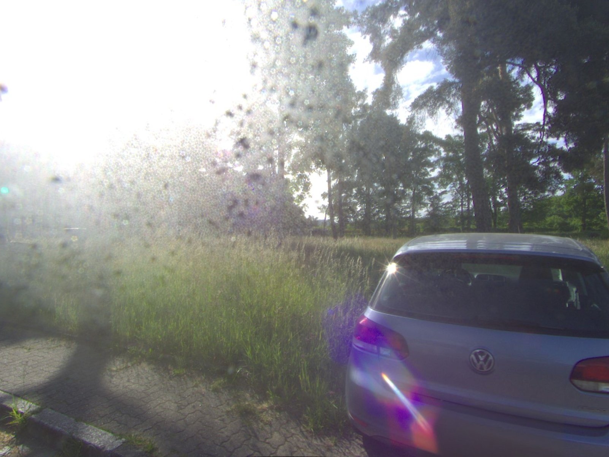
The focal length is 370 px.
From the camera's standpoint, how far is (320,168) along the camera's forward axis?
20.3m

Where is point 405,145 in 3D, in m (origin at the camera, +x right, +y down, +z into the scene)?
(1.83, -1.45, 6.92)

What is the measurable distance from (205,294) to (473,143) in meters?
9.77

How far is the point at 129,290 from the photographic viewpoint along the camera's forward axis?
548 cm

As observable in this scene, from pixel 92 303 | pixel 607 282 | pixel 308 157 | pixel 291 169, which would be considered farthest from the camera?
pixel 291 169

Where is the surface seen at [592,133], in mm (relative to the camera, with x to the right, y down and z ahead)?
(5126, -1633, 6969)

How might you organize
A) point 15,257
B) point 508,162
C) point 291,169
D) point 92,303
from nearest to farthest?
1. point 92,303
2. point 15,257
3. point 508,162
4. point 291,169

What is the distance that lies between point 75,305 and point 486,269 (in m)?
5.76

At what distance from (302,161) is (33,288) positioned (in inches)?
592

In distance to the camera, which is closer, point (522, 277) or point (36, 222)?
point (522, 277)

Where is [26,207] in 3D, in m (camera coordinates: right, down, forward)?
(-41.51, -2.99, 53.75)

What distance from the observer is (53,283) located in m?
6.27

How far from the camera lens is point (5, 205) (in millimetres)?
56500

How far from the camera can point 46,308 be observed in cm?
570

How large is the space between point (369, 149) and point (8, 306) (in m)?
7.54

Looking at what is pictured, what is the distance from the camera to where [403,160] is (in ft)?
150

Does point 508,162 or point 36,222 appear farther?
point 36,222

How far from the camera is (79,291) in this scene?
19.5 feet

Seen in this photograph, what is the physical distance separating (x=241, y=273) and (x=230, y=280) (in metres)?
0.19

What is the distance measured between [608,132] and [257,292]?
6455 millimetres

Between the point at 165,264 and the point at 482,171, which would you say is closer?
the point at 165,264

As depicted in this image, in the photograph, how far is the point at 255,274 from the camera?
533 centimetres

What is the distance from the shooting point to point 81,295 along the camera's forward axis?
5.67m
